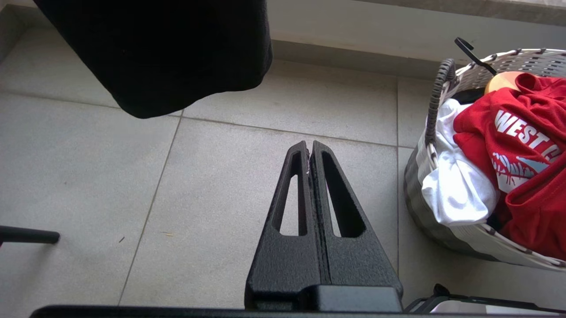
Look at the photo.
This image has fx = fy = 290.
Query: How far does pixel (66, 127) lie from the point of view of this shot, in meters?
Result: 0.757 meters, roughly.
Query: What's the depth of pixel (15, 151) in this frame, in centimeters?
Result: 72.9 centimeters.
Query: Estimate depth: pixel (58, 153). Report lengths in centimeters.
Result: The depth is 73.0 centimeters.
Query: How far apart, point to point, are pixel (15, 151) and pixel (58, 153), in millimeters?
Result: Around 107 millimeters.
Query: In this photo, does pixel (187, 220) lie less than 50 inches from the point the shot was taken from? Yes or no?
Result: yes
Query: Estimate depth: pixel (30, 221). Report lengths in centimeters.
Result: About 66.6 centimeters.
